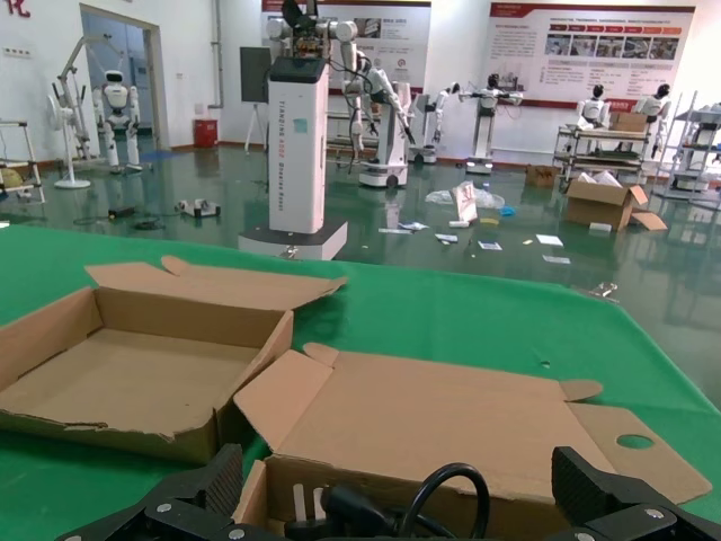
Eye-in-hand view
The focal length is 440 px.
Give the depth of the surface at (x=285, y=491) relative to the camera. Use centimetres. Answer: Somewhere near 28.7 cm.
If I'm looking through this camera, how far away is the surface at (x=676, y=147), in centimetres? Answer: 581.4 cm, roughly.
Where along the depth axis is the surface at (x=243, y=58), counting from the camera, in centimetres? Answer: The depth is 662.7 cm.
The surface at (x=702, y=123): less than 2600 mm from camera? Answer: No
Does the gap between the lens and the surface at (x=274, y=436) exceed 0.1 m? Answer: Yes
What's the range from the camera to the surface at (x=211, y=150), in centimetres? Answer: Looks like 734.8 cm.
